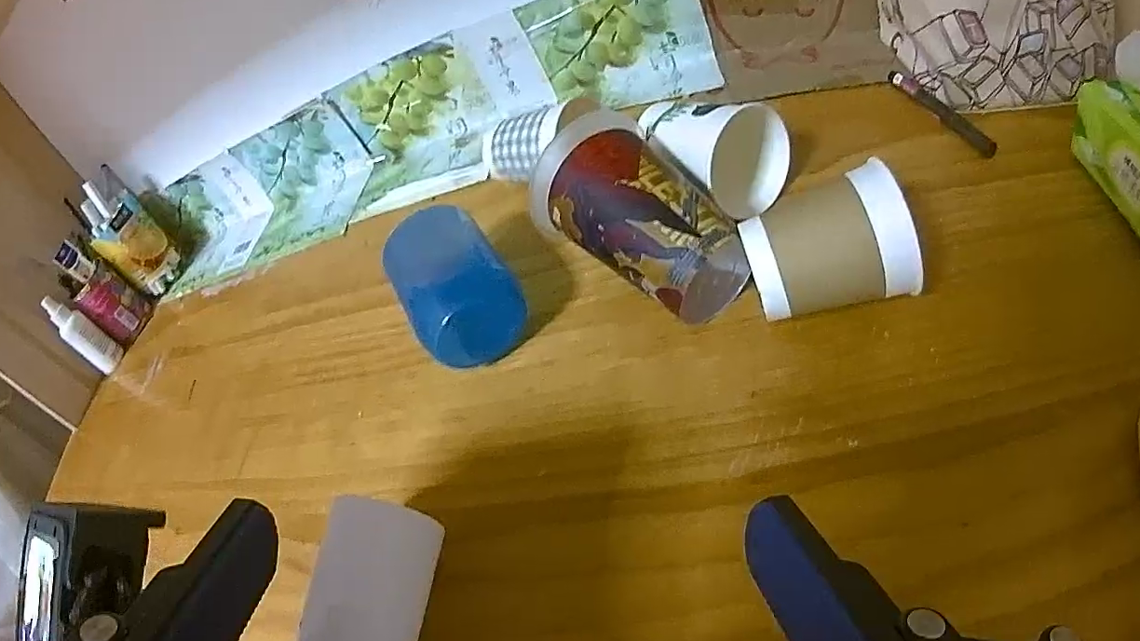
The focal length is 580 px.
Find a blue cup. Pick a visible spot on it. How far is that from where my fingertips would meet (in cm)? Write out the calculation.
Where the fingertips would meet: at (518, 496), depth ~ 12.9 cm
Blue cup: at (459, 295), depth ~ 32.4 cm
Ahead = object depth - fingertip depth = 32.4 - 12.9 = 19.5 cm
Right of the fingertips ~ -3.1 cm
Down from the fingertips ~ -6.0 cm
Straight-line distance = sqrt(ahead**2 + right**2 + down**2) = sqrt(19.5**2 + (-3.1)**2 + (-6.0)**2) = 20.6 cm
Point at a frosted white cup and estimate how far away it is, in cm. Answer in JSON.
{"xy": [376, 556], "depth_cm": 23.3}
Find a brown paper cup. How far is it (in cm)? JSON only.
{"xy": [832, 245], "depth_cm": 23.8}
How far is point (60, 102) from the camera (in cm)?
53.1
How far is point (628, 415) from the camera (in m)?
0.294
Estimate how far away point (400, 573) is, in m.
0.234
